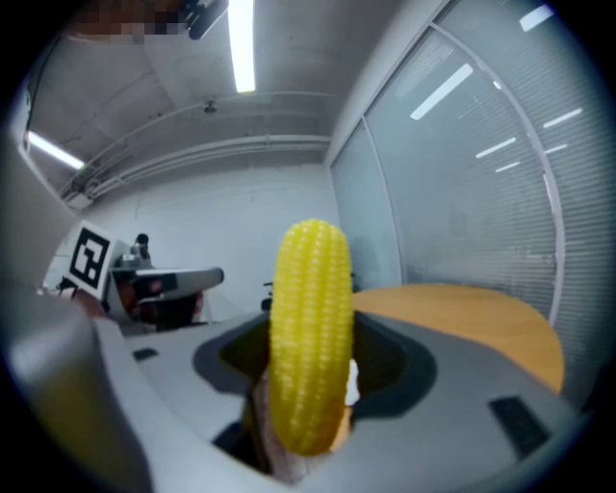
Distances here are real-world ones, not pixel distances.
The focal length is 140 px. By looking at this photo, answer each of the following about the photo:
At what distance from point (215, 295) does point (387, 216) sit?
8.374 ft

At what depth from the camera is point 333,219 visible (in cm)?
238.8

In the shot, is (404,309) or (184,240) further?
(184,240)

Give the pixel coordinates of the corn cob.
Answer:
(310,326)

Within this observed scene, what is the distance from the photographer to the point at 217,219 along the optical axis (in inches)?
81.00

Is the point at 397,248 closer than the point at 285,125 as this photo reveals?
Yes

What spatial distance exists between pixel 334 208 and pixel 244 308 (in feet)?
7.17

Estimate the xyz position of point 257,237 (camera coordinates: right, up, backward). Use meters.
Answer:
(-0.825, 0.087, -2.166)

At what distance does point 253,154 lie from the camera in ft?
7.34

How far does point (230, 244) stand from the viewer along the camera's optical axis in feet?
6.82

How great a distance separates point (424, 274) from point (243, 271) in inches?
87.44

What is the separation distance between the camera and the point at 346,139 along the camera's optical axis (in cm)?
154.8

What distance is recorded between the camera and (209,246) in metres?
2.01

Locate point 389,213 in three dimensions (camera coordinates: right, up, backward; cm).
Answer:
(69.4, 26.2, -117.6)

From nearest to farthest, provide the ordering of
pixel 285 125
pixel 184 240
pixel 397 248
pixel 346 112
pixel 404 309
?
pixel 404 309 < pixel 397 248 < pixel 346 112 < pixel 184 240 < pixel 285 125

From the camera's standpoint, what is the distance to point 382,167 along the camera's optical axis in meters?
1.14

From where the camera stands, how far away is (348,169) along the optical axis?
1.71 meters

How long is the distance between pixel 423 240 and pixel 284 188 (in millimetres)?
2086
